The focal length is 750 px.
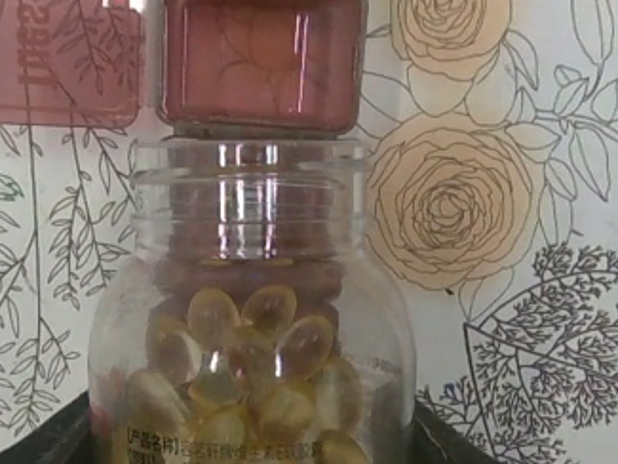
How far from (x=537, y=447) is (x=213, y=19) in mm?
128

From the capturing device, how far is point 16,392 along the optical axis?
17.2 centimetres

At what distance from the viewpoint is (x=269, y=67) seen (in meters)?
0.14

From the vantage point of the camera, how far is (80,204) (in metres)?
0.17

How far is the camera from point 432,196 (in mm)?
171

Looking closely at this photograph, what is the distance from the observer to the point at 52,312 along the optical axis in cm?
16.9

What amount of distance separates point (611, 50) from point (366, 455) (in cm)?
11.1

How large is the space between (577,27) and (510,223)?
0.04 m

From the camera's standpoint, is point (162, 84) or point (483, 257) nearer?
point (162, 84)

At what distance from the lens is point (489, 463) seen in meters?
0.10

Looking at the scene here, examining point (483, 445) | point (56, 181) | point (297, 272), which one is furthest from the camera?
point (483, 445)

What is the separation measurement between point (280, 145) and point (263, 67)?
4.3cm

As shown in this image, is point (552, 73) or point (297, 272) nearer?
point (297, 272)

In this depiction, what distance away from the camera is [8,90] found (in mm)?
133

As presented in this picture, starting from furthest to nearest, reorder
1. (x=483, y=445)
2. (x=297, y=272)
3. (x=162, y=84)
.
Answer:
(x=483, y=445)
(x=162, y=84)
(x=297, y=272)

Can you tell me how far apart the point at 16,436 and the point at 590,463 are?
0.473 feet

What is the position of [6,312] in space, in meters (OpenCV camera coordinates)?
(-0.070, 0.019, 0.168)

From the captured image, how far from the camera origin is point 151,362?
0.10 meters

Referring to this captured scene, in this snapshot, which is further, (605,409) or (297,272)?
(605,409)

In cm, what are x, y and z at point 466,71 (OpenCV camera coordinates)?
(3.4, -3.4, 16.7)

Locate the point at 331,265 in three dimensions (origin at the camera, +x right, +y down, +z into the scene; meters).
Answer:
(0.003, 0.005, 0.106)

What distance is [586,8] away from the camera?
16.6 cm
